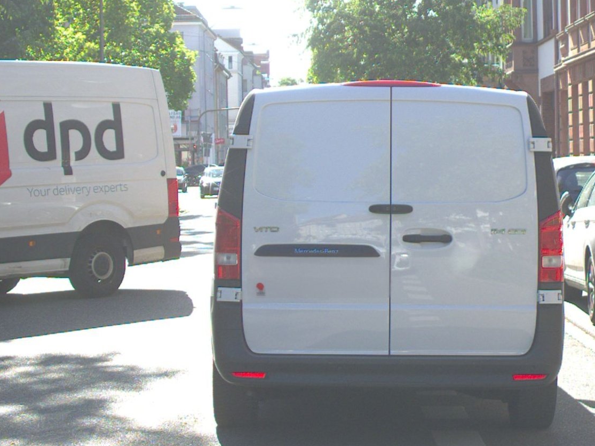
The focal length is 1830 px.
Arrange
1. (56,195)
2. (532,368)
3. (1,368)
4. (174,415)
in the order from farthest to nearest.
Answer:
1. (56,195)
2. (1,368)
3. (174,415)
4. (532,368)

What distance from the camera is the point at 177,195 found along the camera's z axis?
20.5 m

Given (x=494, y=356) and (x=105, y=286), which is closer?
(x=494, y=356)

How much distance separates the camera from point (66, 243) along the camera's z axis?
63.2 ft

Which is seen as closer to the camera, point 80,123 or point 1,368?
point 1,368

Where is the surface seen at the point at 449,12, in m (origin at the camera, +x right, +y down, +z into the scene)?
(3.87, -5.34, 46.50)

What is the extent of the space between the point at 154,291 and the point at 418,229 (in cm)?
1167

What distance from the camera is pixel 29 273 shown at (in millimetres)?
19000

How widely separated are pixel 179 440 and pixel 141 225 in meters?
10.6

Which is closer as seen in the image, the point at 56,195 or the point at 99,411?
the point at 99,411

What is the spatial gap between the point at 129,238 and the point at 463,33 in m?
27.7

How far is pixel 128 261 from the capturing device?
19.9m

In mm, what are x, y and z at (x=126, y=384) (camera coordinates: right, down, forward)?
(-1130, 1068, 12215)

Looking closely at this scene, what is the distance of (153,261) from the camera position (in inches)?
802

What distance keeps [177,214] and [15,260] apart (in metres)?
2.38

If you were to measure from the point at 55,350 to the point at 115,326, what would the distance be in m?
1.98

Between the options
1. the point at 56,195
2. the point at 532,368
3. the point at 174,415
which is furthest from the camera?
the point at 56,195

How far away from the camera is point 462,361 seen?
360 inches

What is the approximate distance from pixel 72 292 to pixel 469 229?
41.4ft

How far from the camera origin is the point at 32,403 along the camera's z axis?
11.5 metres

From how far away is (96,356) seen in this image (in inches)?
552

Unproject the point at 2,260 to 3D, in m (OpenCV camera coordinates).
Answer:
(-2.98, 0.38, 18.65)

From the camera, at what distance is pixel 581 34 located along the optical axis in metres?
51.2
